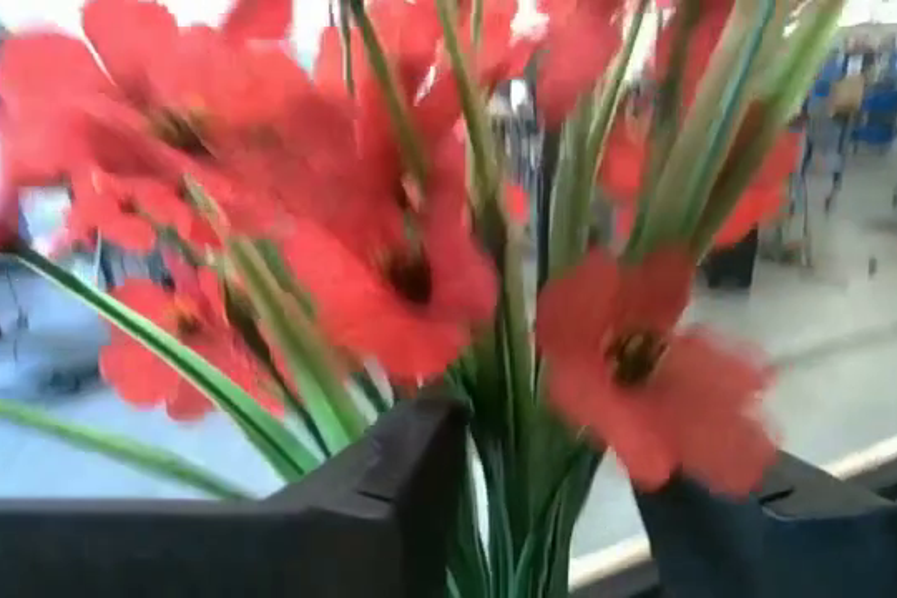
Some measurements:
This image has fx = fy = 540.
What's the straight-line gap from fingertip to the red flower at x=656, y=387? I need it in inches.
roughly 1.3 in
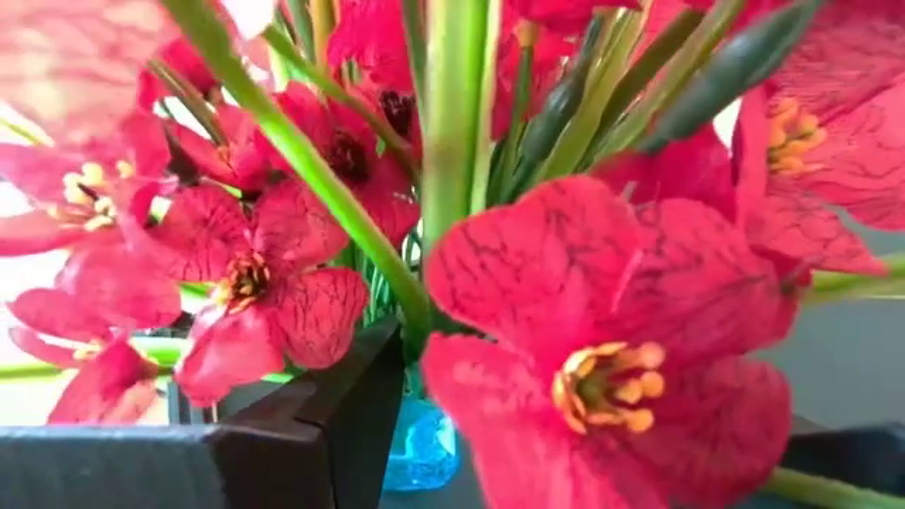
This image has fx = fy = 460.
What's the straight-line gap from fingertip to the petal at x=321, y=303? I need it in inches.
roughly 1.8 in
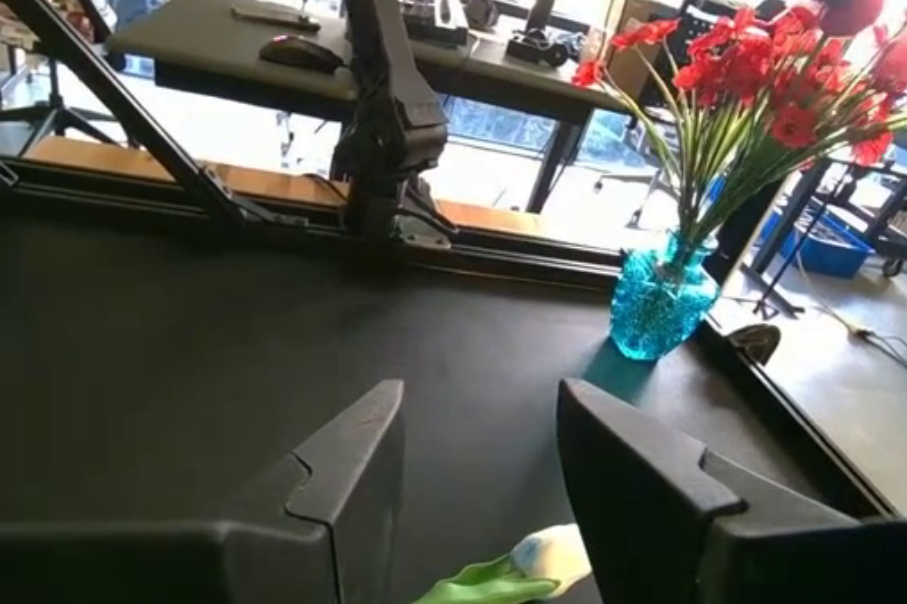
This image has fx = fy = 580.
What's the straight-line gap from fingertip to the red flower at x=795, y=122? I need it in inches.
roughly 15.8 in
